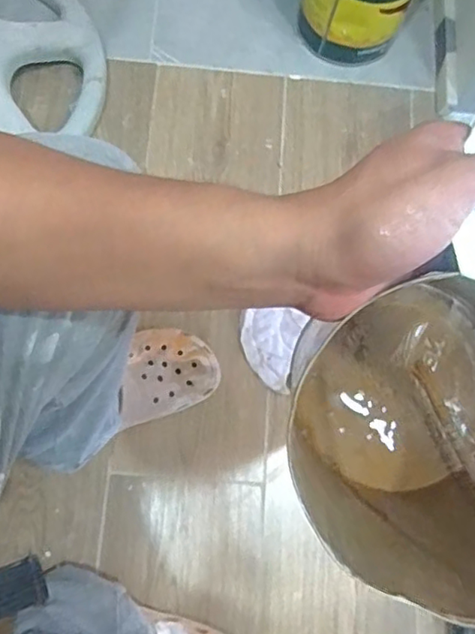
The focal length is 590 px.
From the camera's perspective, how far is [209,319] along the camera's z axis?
84.8 centimetres

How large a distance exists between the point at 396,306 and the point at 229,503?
0.429m

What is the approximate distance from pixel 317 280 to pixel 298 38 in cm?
81.3

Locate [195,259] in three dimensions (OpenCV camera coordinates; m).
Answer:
(-0.019, -0.026, 0.263)

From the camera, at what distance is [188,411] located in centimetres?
82.3

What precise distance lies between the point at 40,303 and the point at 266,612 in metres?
0.627

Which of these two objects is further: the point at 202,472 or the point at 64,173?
the point at 202,472

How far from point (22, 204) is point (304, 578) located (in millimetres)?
667

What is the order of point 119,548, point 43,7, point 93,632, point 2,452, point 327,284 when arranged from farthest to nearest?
point 43,7 > point 119,548 > point 93,632 > point 2,452 > point 327,284

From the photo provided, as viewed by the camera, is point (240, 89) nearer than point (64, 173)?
No

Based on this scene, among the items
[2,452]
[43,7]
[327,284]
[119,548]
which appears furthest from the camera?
[43,7]

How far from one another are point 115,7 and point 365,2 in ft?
1.310

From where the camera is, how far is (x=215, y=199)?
25.8cm

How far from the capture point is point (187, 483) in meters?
0.805

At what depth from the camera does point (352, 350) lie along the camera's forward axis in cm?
49.4

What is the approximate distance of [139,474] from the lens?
79.9 centimetres

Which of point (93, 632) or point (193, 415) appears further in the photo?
point (193, 415)

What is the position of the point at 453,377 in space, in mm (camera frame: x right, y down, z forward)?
(170, 46, 478)

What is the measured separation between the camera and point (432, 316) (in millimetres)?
477

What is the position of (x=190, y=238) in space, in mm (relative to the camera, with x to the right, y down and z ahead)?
(-21, -35, 260)

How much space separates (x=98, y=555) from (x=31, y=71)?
2.291ft

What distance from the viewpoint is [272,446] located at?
81.9 centimetres

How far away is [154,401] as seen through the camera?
75.8 centimetres
